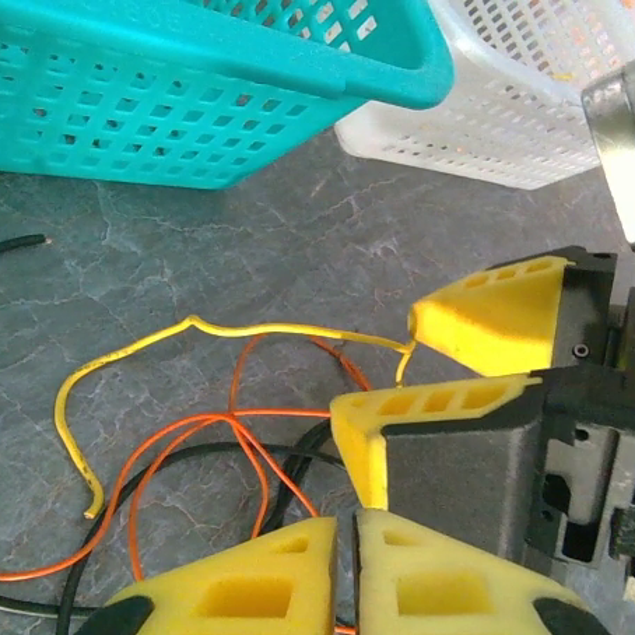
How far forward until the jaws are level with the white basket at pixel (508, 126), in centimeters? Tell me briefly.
About 23.8 centimeters.
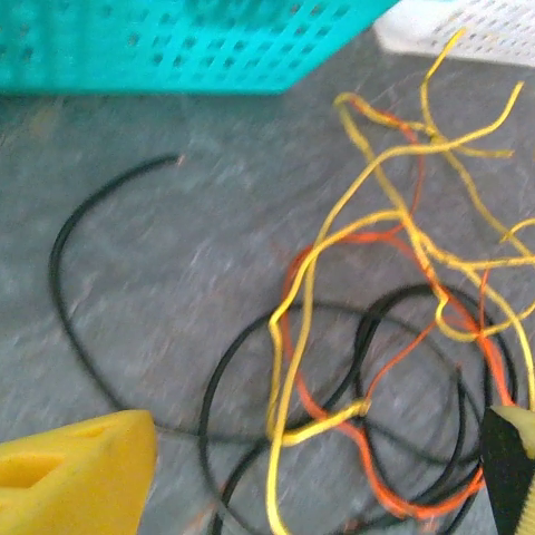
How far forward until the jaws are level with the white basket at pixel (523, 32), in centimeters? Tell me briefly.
About 25.4 centimeters.
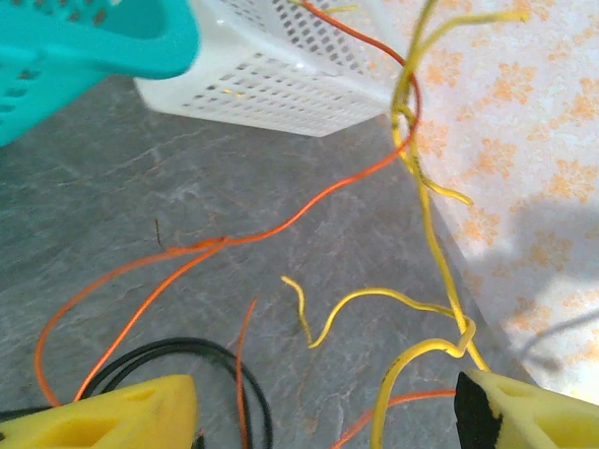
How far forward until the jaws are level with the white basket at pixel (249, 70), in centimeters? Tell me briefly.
About 17.1 centimeters.
